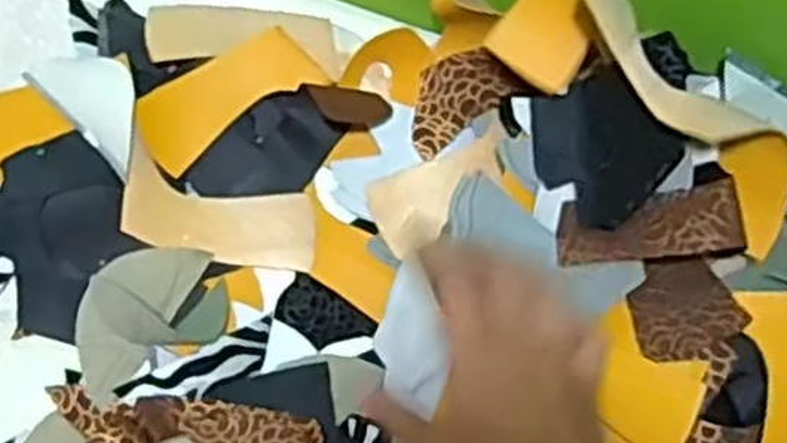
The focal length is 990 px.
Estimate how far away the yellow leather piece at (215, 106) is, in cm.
62.3
